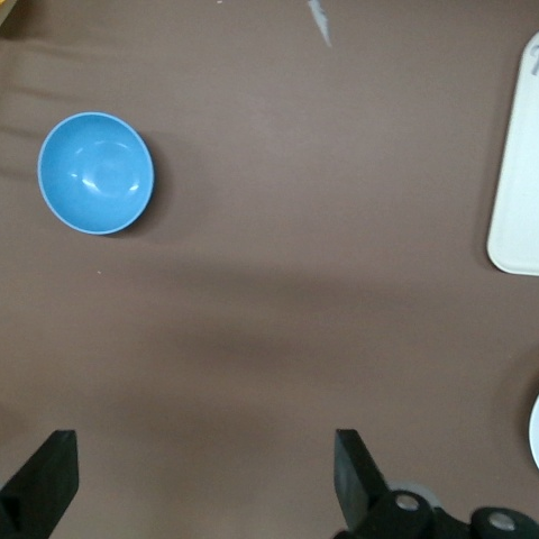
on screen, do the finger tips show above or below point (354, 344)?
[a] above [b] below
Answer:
[b]
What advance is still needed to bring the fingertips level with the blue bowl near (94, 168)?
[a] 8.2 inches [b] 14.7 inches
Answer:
[b]
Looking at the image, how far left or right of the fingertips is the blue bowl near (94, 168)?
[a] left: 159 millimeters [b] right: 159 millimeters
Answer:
[a]
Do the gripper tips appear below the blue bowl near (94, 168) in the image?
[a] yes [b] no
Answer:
[a]
